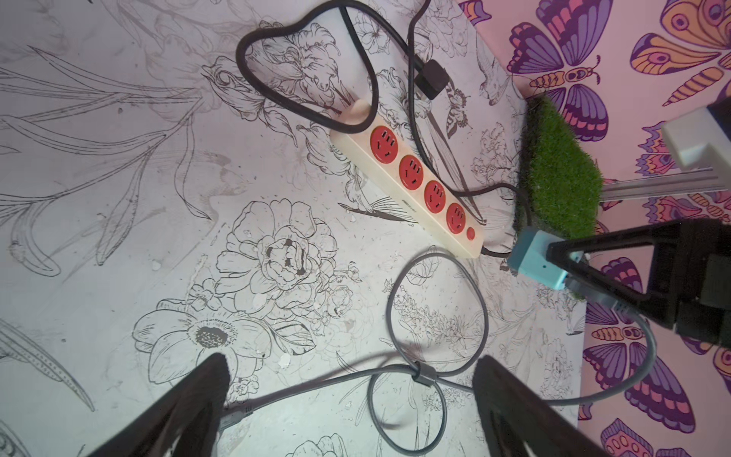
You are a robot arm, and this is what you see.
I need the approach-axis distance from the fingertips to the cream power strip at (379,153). 20.5 centimeters
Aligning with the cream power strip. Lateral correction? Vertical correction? right by 2.6 centimeters, then up by 2.9 centimeters
